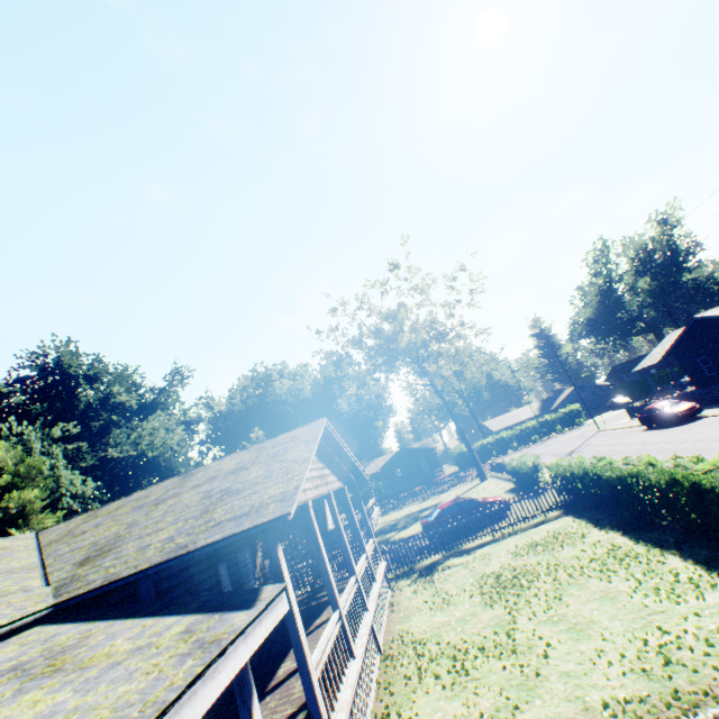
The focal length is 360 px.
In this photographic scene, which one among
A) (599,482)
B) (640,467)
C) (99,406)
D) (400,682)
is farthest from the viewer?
(99,406)

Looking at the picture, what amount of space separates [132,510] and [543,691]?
1045 centimetres

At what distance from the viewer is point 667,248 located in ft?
224

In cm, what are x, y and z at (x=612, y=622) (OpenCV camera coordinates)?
(533, 554, 757)

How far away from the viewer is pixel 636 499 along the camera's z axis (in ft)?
39.4

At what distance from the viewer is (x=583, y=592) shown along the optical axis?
9.12 m

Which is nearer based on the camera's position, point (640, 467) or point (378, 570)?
point (640, 467)

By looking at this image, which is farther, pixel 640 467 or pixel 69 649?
pixel 640 467

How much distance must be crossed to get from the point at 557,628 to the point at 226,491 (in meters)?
8.12

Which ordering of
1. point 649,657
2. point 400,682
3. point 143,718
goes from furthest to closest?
point 400,682
point 649,657
point 143,718

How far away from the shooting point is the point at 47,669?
13.3 ft

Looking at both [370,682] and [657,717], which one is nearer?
[657,717]

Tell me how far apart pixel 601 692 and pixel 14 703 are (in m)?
8.07

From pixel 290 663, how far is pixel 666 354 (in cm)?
3918

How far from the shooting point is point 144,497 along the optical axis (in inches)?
436

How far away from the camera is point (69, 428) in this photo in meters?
36.4

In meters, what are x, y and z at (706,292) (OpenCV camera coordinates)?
(68.45, -13.20, 71.00)

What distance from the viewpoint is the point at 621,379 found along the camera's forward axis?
72375 millimetres

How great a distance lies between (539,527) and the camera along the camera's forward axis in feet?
50.3

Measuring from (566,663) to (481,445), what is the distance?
49.7 m

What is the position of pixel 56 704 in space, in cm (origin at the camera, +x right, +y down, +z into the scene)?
(-274, 313, 326)

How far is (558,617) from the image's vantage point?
8492 millimetres

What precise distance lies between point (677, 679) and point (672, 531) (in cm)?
629
